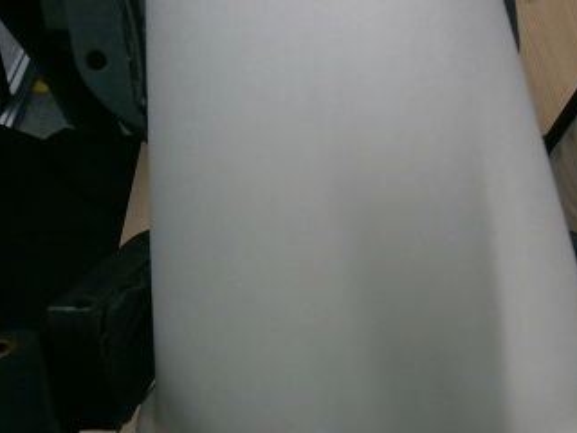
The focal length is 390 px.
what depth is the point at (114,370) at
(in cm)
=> 7
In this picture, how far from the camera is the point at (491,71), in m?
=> 0.06
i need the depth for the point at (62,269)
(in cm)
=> 23
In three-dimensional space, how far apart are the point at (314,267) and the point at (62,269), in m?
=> 0.22
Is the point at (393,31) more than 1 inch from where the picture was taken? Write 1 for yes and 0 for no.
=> 1
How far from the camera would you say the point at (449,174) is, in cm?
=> 6
